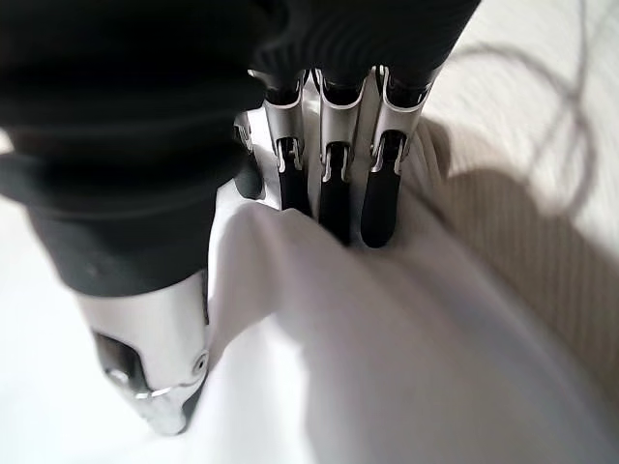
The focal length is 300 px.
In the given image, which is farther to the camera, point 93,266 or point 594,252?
point 594,252

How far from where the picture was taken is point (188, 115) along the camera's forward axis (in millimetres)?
51

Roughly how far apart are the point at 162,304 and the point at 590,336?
0.500ft

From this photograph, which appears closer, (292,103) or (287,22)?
(287,22)

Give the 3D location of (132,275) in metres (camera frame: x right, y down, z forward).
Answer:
(-0.034, 0.006, 0.065)

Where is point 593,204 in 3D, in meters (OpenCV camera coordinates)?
(0.128, -0.018, 0.130)

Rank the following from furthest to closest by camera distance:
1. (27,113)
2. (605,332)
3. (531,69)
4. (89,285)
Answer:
(531,69) → (605,332) → (89,285) → (27,113)

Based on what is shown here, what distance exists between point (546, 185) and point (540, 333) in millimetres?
69

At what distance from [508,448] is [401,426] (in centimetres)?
3.4

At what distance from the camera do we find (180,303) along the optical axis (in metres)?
0.076

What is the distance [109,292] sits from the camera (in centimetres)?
6.6

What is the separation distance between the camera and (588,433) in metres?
0.099

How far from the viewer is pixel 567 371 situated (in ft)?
0.357

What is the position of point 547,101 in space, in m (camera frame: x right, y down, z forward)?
(0.127, -0.073, 0.153)

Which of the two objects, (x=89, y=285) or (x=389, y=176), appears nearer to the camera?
(x=89, y=285)

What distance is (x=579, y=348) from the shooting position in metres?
0.118

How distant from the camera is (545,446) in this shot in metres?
0.098

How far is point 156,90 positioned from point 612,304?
16.3 centimetres

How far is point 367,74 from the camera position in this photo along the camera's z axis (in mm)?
106

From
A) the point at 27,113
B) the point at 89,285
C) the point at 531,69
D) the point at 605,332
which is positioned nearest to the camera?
the point at 27,113

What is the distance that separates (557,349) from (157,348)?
141 millimetres

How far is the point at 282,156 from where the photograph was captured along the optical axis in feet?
0.441
